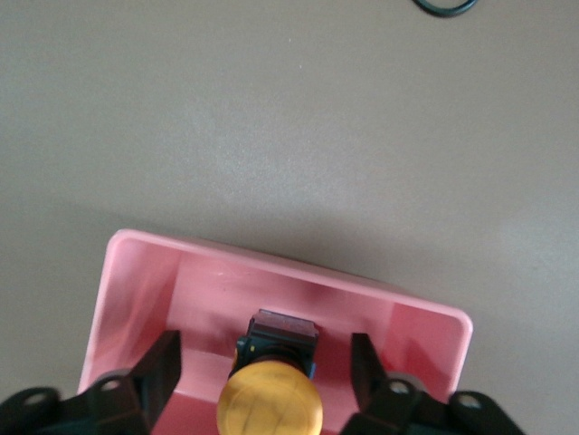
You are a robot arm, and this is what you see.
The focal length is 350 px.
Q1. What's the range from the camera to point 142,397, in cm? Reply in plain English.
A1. As far as I can tell, point 142,397 is 11.5 centimetres from the camera.

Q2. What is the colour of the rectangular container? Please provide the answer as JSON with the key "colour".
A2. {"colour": "pink"}

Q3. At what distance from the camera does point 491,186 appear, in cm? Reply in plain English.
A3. The z-distance from the camera to point 491,186 is 20.2 centimetres.

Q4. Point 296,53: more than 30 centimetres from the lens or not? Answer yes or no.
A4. No

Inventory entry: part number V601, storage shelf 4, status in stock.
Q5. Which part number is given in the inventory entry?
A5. V601

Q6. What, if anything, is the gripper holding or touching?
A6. Nothing; its fingers appear open.

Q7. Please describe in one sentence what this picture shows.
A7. The picture shows two black gripper fingers over a pink rectangular container on a grey surface, with an object that has a round yellow top and a black body between the fingers.

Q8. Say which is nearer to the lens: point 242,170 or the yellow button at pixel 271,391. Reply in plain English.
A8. Comparing point 242,170 with the yellow button at pixel 271,391, the nearer to the camera is the yellow button at pixel 271,391.

